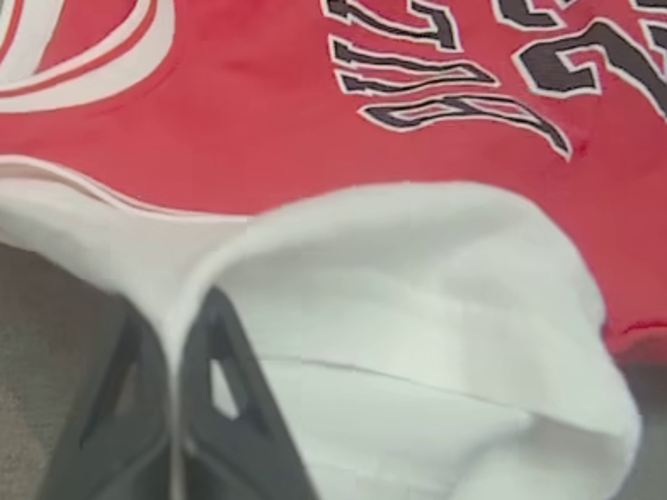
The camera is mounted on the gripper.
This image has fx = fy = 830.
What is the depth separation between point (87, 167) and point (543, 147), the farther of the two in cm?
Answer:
6.7 cm
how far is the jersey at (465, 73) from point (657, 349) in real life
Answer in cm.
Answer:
12.1 cm
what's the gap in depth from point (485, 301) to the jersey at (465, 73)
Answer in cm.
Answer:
15.8 cm
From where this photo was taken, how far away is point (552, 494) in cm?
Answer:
16.2 cm
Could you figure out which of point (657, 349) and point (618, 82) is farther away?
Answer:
Point (618, 82)
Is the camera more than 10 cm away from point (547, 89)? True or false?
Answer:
True
